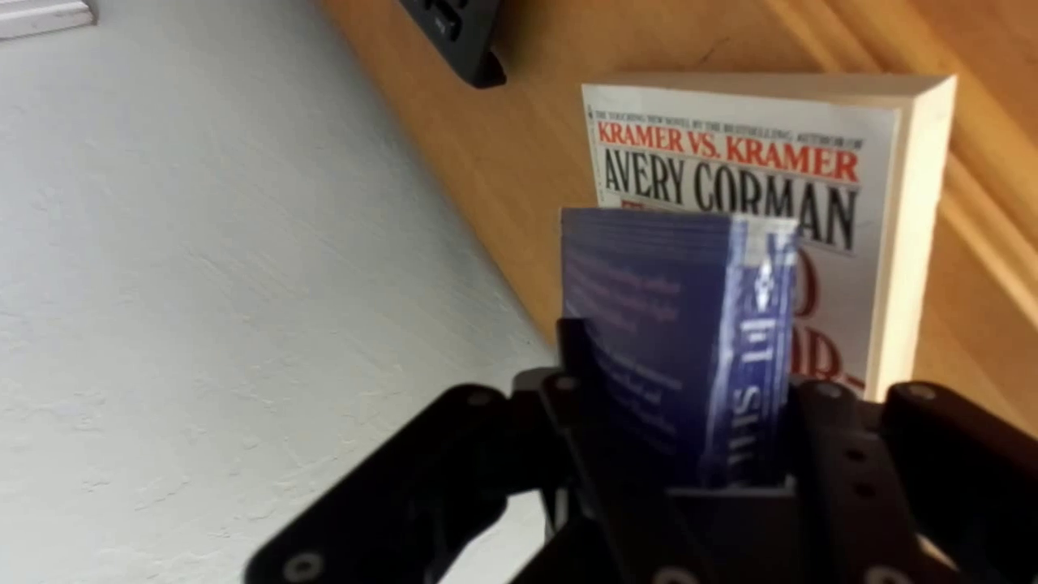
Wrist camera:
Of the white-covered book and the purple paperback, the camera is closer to the purple paperback.
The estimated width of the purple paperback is 4.4 centimeters.
